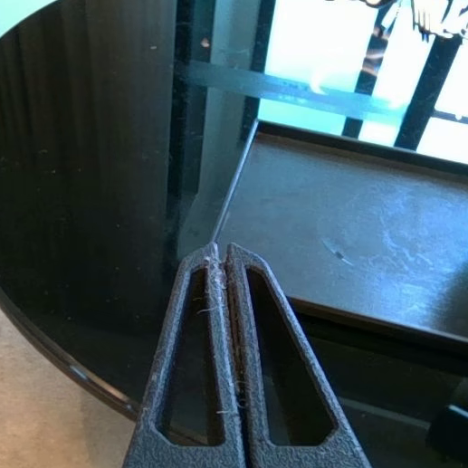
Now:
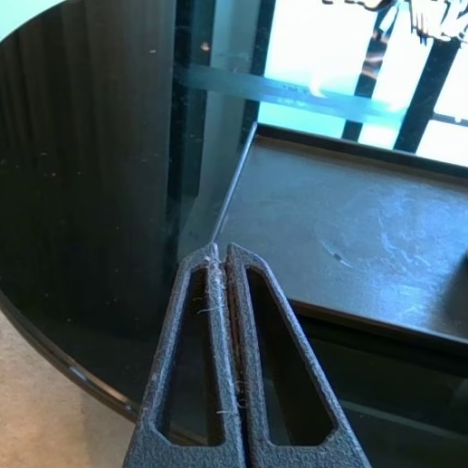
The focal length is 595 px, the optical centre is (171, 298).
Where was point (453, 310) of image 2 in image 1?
[456, 309]
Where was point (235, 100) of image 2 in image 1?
[236, 96]
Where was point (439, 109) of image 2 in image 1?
[440, 106]
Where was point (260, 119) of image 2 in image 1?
[260, 116]
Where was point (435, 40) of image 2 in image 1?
[437, 37]
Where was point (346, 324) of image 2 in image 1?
[347, 323]
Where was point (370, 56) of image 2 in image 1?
[371, 53]
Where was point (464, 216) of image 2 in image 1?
[467, 214]
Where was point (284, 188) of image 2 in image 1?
[285, 186]
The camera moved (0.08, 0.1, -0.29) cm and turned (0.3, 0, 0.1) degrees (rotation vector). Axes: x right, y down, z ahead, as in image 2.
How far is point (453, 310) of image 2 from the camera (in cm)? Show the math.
Match in image 1: (456, 309)
Lens distortion: small
Corrected for the turn = (456, 309) rotated by (-0.3, 0, -0.1) degrees = (456, 312)
Shift in x = 456 - 453 = 3 px, too small to triangulate
Depth ≈ 47.7 cm
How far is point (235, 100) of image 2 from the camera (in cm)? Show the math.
Match in image 1: (236, 96)
Lens distortion: small
Corrected for the turn = (236, 96) rotated by (-0.3, 0, -0.1) degrees = (236, 99)
Shift in x = 236 - 235 = 1 px, too small to triangulate
Depth ≈ 68.7 cm
